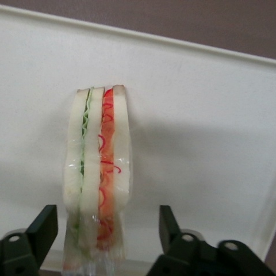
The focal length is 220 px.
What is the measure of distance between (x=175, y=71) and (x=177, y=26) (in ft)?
0.127

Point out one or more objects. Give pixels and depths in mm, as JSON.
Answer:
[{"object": "sandwich", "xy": [97, 172], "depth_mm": 149}]

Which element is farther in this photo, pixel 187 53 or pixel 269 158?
pixel 269 158

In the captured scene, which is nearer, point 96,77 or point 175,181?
point 96,77

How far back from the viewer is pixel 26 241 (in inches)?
4.14

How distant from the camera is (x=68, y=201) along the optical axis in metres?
0.145

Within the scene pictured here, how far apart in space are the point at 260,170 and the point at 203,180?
0.061 metres

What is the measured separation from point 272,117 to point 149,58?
0.138 metres

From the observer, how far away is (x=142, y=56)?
0.208 metres

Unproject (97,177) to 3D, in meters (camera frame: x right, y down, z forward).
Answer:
(-0.027, 0.027, 0.147)

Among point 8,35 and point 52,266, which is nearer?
point 8,35

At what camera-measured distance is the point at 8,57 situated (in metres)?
0.200

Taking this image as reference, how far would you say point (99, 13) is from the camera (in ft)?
0.648

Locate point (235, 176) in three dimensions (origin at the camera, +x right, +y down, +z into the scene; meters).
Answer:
(0.105, 0.042, 0.244)

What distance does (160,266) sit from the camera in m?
0.085

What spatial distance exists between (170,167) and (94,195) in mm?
112

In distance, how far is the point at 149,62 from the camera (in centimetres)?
21.0

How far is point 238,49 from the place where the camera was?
0.213 metres
